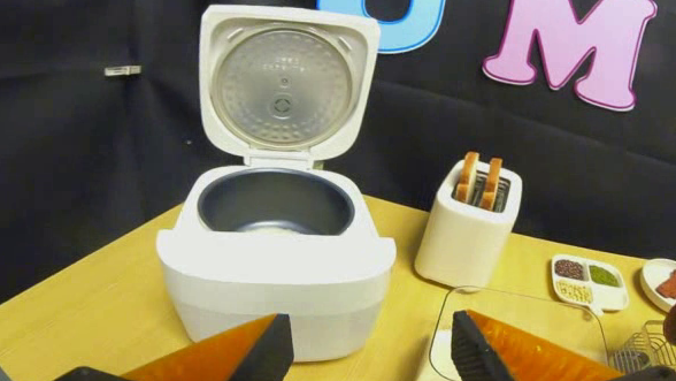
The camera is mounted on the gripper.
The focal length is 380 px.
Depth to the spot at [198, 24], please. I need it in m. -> 0.793 metres.
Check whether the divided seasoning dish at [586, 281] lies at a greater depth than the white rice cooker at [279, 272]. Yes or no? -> Yes.
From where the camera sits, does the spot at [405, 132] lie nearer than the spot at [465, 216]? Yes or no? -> No.
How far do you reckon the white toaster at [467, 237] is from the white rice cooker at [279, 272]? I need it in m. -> 0.301 metres.
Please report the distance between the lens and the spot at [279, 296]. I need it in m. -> 0.288 metres.
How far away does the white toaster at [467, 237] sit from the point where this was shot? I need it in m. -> 0.487 metres.
